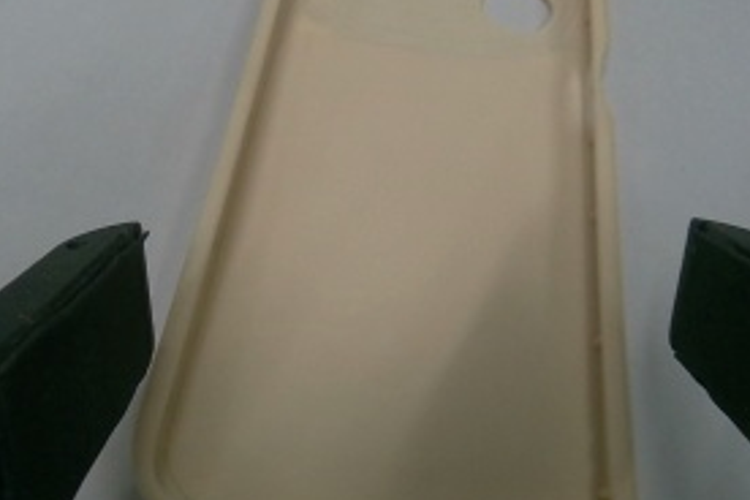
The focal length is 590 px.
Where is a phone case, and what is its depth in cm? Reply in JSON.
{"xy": [384, 398], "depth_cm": 9.5}
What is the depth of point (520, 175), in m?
0.121
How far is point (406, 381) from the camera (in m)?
0.096
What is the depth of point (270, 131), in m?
0.127
